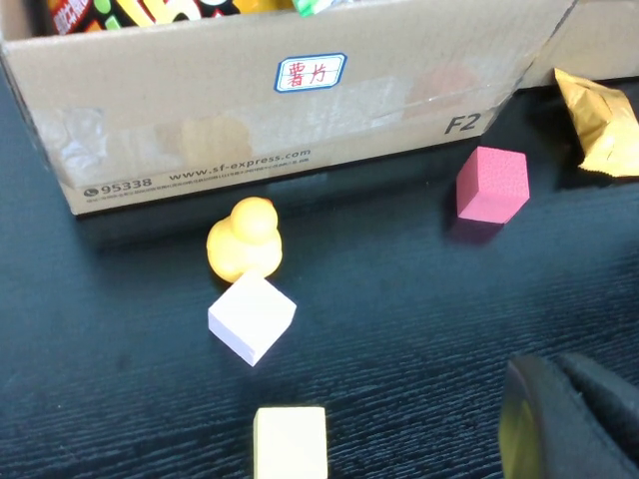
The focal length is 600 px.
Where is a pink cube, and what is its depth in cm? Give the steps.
Pixel: (493, 192)
Opposite edges: (487, 222), (498, 150)
Span in the image = sqrt((498 - 487)^2 + (222 - 150)^2) = 73 px
True span ≈ 5.2 cm
Distance = focal length * true span / span in the image = 600 * 5.2 / 73 = 42.7 cm
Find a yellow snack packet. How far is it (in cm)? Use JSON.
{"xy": [604, 120], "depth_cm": 47.2}
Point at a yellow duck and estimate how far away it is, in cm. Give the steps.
Pixel: (245, 239)
Opposite edges: (207, 245), (279, 234)
Span in the image = sqrt((279 - 207)^2 + (245 - 234)^2) = 73 px
True span ≈ 4.6 cm
Distance = focal length * true span / span in the image = 600 * 4.6 / 73 = 37.8 cm
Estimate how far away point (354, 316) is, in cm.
39.3
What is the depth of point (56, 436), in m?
0.334
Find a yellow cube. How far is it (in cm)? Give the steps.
Pixel: (290, 434)
Opposite edges: (254, 443), (325, 443)
Span in the image = 325 - 254 = 71 px
True span ≈ 3.8 cm
Distance = focal length * true span / span in the image = 600 * 3.8 / 71 = 32.1 cm
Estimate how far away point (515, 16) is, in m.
0.344
